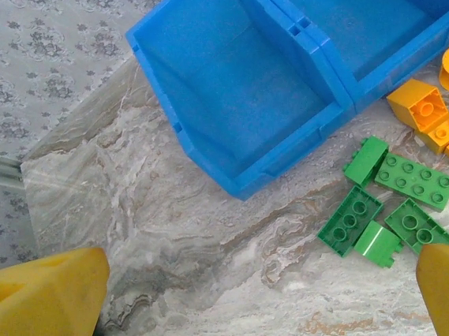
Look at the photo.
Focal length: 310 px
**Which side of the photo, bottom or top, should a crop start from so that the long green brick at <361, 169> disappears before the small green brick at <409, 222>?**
Top

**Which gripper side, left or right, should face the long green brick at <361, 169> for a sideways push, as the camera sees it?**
Right

